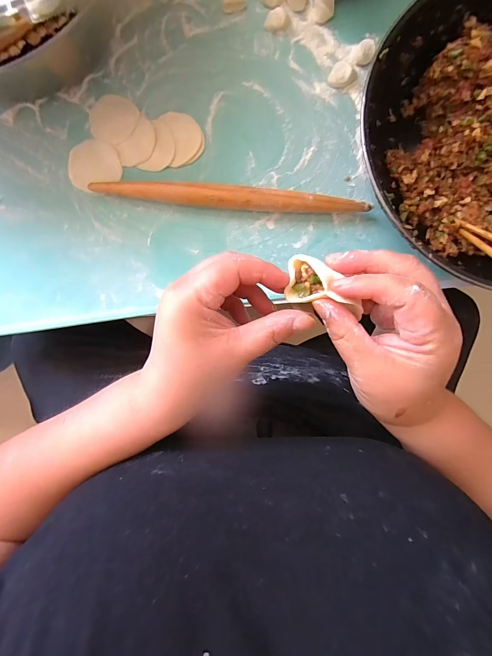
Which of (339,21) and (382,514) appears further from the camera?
(339,21)

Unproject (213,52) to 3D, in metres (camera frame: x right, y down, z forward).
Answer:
(-0.040, -0.340, 0.372)

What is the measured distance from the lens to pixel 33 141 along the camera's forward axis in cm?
36.6

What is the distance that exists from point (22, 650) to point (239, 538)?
0.10 meters

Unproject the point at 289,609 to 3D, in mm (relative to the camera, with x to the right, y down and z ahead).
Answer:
(20, 127, 136)

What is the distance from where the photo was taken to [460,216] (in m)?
0.35

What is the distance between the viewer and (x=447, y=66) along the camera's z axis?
0.31 metres

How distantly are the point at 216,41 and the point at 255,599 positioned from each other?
1.746 ft

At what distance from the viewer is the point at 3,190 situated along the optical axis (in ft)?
1.21

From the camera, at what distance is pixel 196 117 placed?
366 mm

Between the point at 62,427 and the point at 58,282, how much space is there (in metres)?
0.23

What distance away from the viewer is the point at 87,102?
14.43 inches

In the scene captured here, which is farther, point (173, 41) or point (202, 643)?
point (173, 41)

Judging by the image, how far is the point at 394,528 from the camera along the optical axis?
6.08 inches

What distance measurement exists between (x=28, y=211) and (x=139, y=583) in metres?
0.41

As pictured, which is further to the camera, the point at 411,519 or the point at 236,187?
the point at 236,187

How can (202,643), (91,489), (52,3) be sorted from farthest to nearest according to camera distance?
(52,3) → (91,489) → (202,643)

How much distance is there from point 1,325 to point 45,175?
0.619 feet

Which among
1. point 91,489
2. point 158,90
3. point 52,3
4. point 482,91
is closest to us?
point 91,489

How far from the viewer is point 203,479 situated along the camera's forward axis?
0.17 meters

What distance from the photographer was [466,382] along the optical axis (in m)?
2.08

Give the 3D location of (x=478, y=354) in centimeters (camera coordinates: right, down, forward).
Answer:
(154.4, 17.8, 200.9)

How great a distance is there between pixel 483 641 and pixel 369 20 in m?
0.57
